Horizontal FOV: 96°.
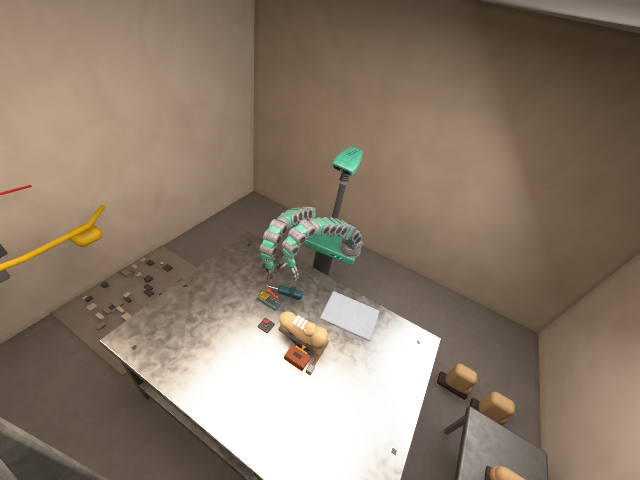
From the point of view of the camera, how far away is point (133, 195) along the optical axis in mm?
2686

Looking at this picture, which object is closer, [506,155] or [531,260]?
[506,155]

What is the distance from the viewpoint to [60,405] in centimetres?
204.3

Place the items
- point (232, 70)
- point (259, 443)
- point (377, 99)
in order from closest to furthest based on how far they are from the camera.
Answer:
point (259, 443)
point (377, 99)
point (232, 70)

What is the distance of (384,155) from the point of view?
302.9cm

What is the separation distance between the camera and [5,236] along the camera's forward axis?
1.993 m

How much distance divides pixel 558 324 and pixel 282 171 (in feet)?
11.543

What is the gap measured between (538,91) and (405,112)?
99.6cm

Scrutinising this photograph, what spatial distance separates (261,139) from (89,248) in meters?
2.220

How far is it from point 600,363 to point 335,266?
2.392m

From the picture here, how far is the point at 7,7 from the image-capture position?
1555mm

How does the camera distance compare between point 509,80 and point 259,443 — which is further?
point 509,80

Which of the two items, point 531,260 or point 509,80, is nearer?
point 509,80

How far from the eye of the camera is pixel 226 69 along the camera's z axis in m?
2.952

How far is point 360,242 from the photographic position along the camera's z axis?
2308 millimetres

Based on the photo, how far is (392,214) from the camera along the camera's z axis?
10.987ft

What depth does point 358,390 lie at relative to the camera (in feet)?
5.377

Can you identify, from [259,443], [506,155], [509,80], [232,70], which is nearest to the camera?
[259,443]

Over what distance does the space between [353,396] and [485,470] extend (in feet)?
3.294

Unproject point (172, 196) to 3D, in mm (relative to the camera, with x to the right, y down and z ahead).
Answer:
(-1564, -461, 3082)

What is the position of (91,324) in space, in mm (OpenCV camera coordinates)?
(-1948, 720, 2477)

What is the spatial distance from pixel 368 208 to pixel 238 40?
2.216 m

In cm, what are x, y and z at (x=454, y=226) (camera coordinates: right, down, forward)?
(141.0, -14.2, 304.7)
